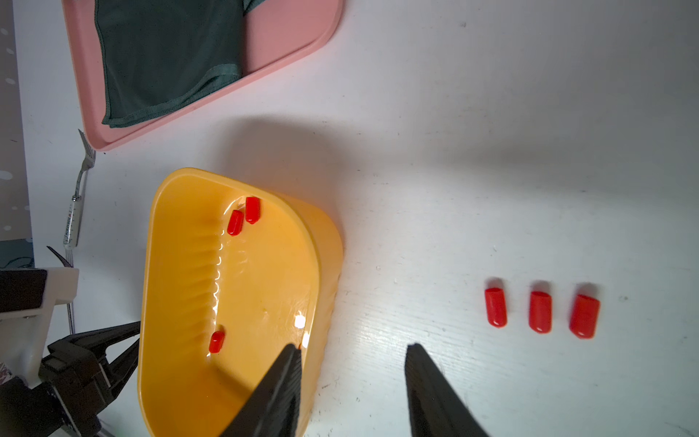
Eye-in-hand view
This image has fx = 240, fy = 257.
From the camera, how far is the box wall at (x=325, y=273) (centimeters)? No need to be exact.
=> about 16 cm
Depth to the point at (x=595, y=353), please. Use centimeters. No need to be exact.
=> about 15 cm
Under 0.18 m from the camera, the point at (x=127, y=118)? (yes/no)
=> no
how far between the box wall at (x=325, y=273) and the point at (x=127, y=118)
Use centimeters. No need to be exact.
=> about 32 cm
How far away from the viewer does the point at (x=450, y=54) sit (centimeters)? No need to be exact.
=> about 17 cm
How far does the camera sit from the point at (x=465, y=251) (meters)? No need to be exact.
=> about 0.18 m
